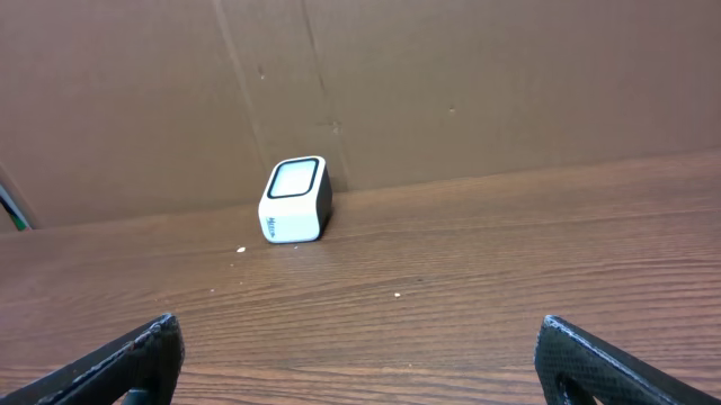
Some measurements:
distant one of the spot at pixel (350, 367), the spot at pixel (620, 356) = spot at pixel (350, 367)
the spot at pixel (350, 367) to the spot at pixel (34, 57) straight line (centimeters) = 81.0
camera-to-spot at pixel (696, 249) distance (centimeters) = 35.2
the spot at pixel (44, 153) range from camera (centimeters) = 78.5
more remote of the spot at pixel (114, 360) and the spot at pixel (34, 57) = spot at pixel (34, 57)
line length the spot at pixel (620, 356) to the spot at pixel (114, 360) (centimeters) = 9.7
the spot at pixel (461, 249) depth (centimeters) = 43.3
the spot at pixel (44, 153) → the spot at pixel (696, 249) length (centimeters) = 110.8
